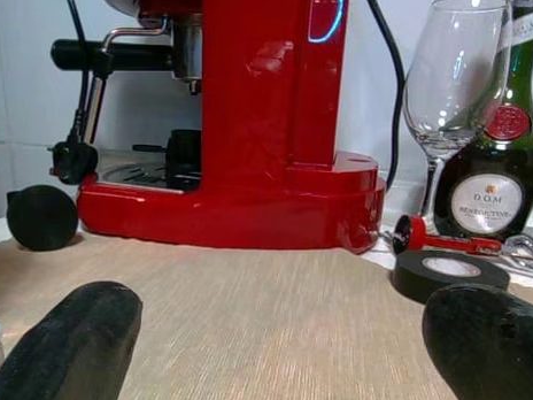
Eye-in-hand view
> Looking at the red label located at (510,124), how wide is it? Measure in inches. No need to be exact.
1
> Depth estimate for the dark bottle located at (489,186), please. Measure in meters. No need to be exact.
0.39
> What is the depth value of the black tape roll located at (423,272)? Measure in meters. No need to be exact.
0.28
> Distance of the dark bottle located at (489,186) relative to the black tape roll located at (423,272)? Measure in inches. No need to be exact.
6
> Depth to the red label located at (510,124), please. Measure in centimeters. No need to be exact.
38
